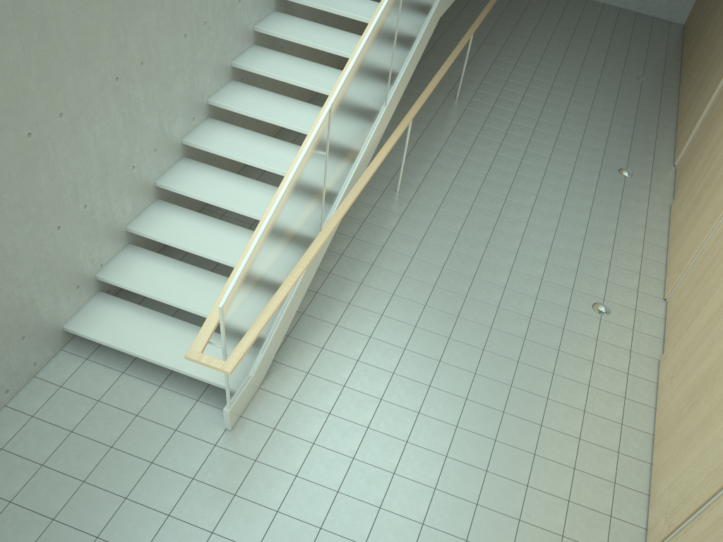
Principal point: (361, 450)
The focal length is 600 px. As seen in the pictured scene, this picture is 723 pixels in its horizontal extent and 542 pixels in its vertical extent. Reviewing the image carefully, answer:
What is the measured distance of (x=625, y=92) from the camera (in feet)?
30.0

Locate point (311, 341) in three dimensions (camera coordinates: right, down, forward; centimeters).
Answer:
(-43, -94, 516)

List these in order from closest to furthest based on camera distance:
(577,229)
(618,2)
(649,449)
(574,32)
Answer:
(649,449) < (577,229) < (574,32) < (618,2)

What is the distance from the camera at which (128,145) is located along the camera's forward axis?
4.66 m

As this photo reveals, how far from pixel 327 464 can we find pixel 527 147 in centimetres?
572

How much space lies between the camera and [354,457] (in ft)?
14.7

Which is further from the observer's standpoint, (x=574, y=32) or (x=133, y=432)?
(x=574, y=32)

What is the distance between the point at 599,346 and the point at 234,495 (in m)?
3.64

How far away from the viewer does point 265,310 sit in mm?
4060

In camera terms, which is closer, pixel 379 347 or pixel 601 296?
pixel 379 347

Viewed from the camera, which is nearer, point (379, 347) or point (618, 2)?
point (379, 347)

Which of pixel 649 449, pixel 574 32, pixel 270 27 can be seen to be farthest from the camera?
pixel 574 32

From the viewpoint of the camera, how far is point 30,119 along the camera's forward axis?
146 inches

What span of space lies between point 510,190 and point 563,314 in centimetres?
214

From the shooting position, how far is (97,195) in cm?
453

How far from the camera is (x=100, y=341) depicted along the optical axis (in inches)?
183

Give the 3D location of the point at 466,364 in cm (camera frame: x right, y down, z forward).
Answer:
(91, -75, 522)

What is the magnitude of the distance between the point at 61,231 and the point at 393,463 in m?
2.92

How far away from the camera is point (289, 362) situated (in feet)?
16.3

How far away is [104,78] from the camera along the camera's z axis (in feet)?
13.7

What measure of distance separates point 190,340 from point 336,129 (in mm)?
1928

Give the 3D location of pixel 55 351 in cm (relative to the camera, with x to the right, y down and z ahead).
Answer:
(-240, -77, 470)

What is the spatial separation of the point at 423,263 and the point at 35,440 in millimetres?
3855
